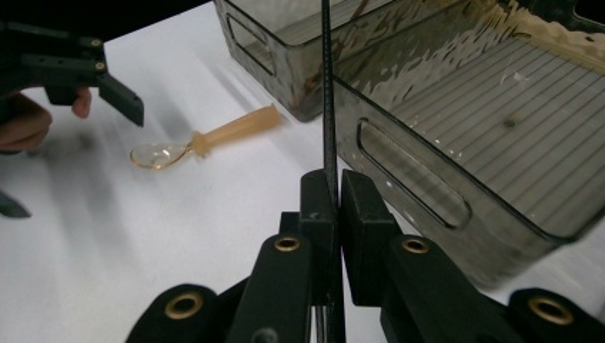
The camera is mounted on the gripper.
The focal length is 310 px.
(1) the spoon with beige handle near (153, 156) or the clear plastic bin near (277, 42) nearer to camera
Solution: the clear plastic bin
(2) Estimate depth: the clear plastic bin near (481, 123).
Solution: roughly 25.7 centimetres
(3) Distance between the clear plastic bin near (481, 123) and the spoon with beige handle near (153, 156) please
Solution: roughly 28.4 centimetres
